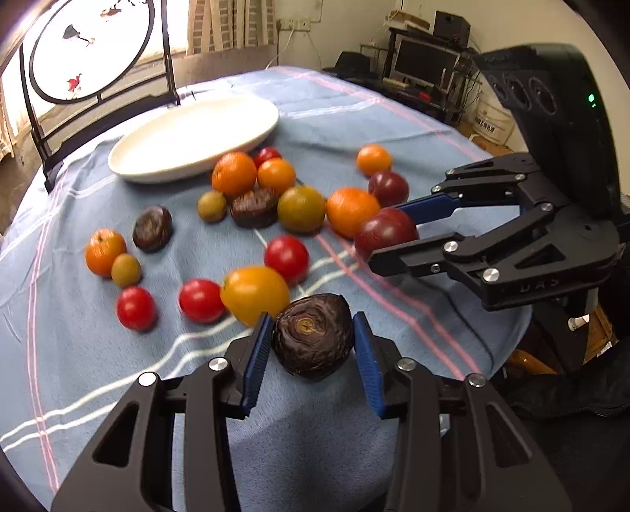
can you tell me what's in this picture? a robot gripper holds a dark, wrinkled round item over a table with a blue striped cloth, a white plate and scattered small tomatoes and fruit, while a second black gripper reaches in from the right.
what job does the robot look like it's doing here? it seems to be picking up small fruits and vegetables from the table, maybe to put them on the plate.
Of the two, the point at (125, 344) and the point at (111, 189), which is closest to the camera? point at (125, 344)
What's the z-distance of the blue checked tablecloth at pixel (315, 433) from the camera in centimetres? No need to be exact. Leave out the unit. 10
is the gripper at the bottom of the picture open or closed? it's partly closed, with its blue-padded fingers around a dark wrinkled item.
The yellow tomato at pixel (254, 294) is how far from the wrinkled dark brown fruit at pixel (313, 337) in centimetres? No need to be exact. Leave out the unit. 4
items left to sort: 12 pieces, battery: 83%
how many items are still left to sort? 12 pieces
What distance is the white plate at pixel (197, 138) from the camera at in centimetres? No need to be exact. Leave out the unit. 30
